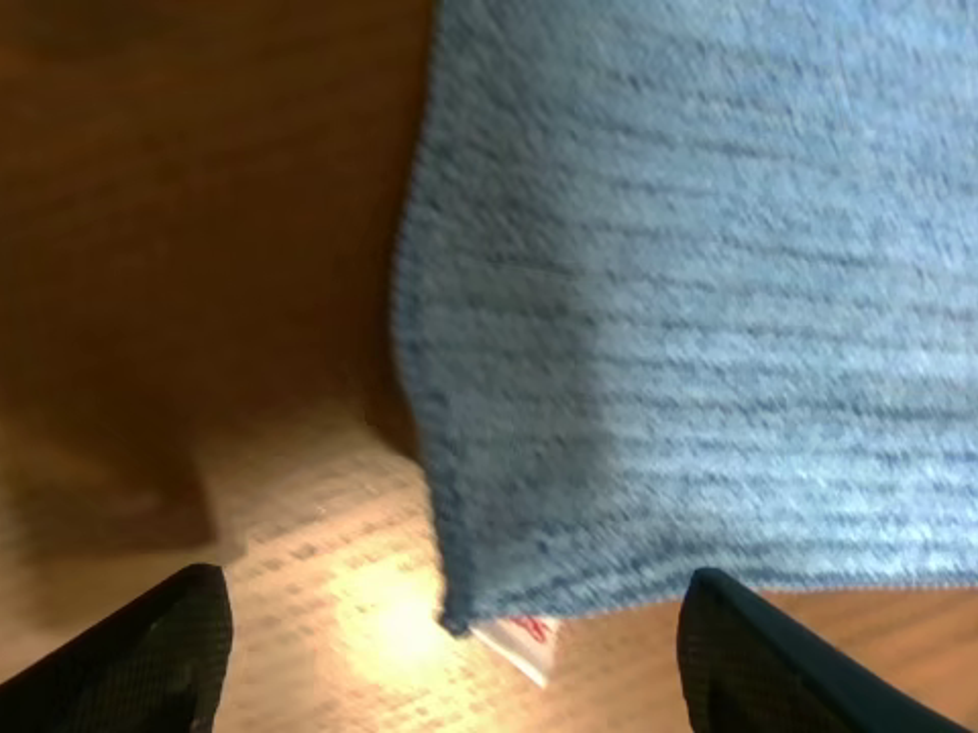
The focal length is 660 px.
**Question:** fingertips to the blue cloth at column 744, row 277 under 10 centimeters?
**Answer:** Yes.

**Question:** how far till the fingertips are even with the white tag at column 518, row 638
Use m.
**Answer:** 0.015 meters.

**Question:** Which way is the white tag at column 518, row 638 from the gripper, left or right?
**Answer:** Right.

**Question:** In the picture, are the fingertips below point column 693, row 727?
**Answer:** No.

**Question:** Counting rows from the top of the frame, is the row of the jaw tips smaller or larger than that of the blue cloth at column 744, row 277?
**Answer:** Larger.

